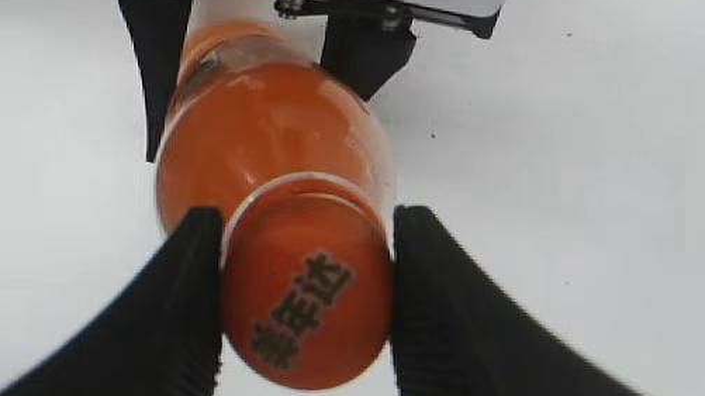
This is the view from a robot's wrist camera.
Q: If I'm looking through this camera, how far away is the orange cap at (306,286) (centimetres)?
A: 10.2
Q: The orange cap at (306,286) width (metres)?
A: 0.027
